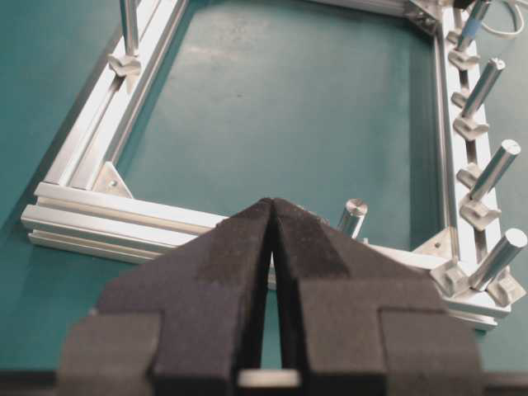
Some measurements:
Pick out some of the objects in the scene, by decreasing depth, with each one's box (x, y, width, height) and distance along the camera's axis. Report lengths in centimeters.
- silver metal rod: [456, 0, 35, 51], 44.5 cm
- silver metal rod: [120, 0, 19, 56], 39.4 cm
- silver metal rod: [461, 58, 45, 60], 36.9 cm
- silver aluminum frame: [21, 0, 490, 330], 33.0 cm
- silver metal rod: [469, 139, 52, 61], 32.0 cm
- silver metal rod: [337, 199, 31, 39], 28.4 cm
- silver metal rod: [469, 229, 59, 62], 27.6 cm

